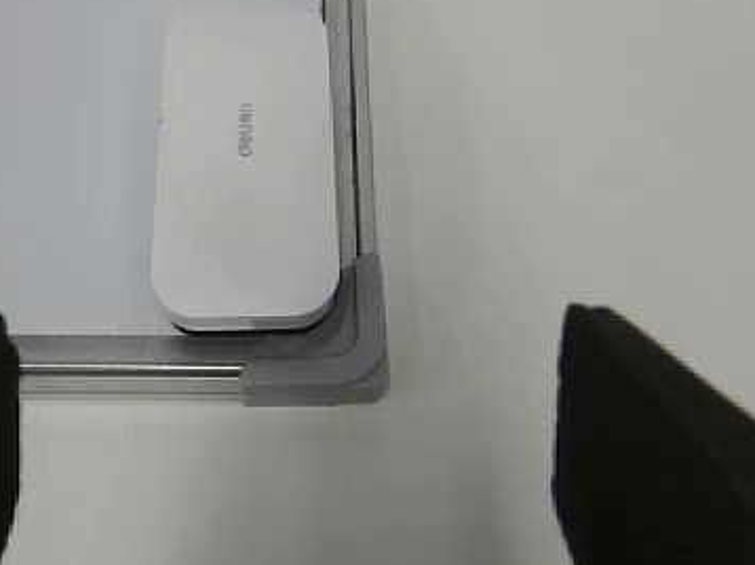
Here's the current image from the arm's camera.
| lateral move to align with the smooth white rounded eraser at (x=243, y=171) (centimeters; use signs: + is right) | -1 |
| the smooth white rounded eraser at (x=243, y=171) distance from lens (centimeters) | 35 |
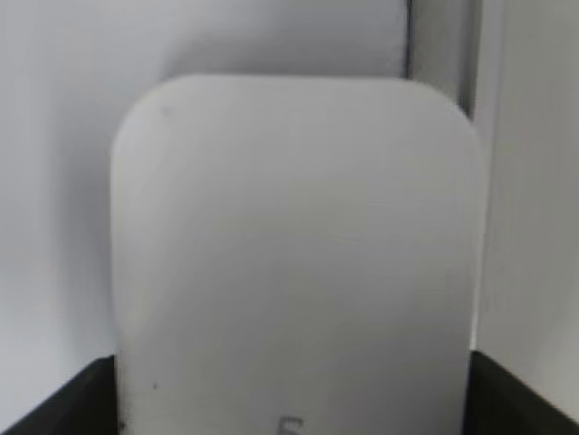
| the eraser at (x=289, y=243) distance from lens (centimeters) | 10 |
